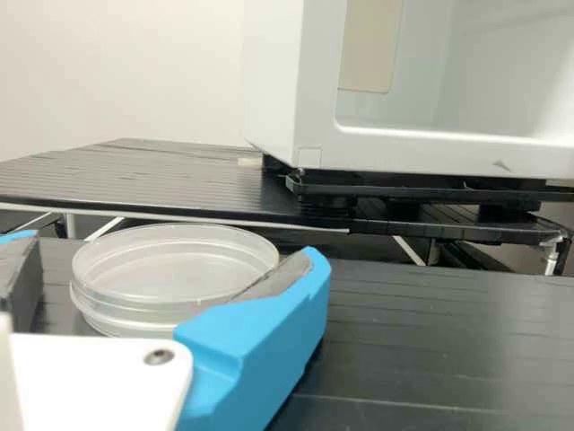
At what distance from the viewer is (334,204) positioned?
1.091ft

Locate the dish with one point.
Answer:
[171,260]

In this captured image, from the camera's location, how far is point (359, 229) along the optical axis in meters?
0.33
